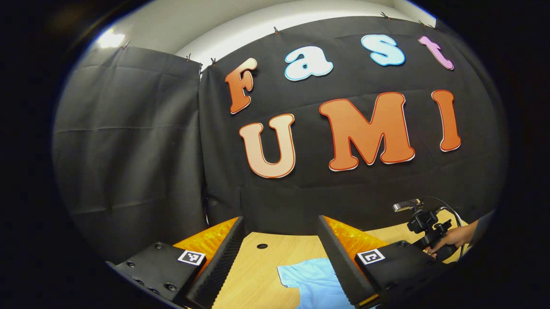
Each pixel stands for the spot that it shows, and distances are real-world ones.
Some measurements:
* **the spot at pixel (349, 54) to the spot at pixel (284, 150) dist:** 58.0 cm
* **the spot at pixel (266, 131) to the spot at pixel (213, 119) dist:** 38.4 cm
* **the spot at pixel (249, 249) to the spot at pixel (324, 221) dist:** 62.5 cm
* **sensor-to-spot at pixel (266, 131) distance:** 70.1 cm
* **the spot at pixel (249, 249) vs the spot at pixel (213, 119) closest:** The spot at pixel (249, 249)
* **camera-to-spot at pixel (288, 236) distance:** 66.6 cm
